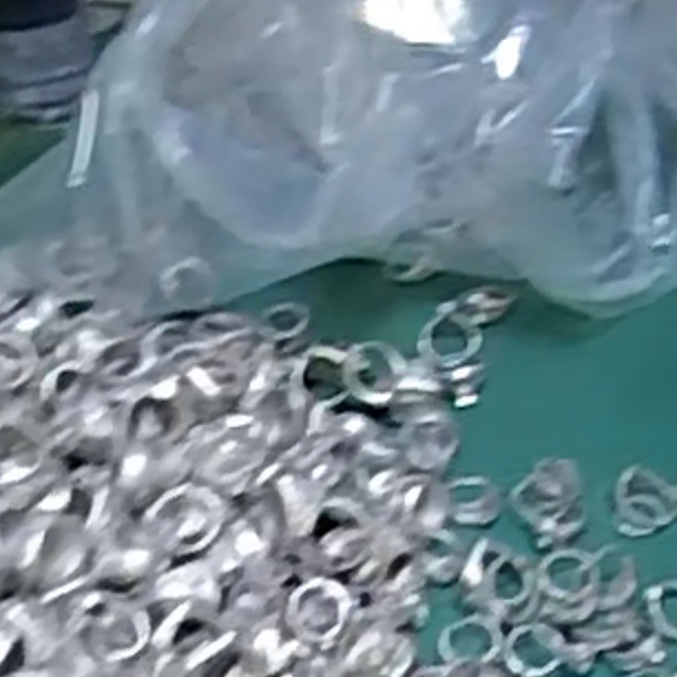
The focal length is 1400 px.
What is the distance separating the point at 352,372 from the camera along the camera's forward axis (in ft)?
2.054

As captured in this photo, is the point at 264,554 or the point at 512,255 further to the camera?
the point at 512,255

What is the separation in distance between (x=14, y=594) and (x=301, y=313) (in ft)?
0.664

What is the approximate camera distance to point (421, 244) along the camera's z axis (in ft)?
2.224

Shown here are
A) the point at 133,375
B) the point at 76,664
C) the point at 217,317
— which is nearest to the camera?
the point at 76,664

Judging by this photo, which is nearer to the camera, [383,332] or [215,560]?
[215,560]

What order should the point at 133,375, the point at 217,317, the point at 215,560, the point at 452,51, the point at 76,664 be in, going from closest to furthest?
the point at 76,664
the point at 215,560
the point at 133,375
the point at 217,317
the point at 452,51

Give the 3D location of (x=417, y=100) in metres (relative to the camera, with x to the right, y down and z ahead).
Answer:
(0.040, -0.122, 0.713)

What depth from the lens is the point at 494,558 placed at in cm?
52.6

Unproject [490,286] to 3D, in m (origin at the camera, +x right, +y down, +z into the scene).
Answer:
(0.071, -0.024, 0.656)

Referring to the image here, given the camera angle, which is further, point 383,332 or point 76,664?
point 383,332

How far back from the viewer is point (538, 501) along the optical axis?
55.4 centimetres

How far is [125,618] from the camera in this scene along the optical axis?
1.610 ft

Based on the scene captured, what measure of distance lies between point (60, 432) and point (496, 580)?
0.170 meters

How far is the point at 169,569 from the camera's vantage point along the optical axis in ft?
1.644

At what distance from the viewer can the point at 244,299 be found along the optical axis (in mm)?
649

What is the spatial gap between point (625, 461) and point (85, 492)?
21.2 centimetres

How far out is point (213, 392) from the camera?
546 millimetres

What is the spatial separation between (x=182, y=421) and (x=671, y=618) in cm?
19.8

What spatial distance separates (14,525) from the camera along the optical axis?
0.505 metres

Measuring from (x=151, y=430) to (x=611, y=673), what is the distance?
0.198 m

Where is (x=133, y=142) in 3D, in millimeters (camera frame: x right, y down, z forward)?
(-89, -85, 611)

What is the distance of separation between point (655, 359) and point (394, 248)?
0.136 metres
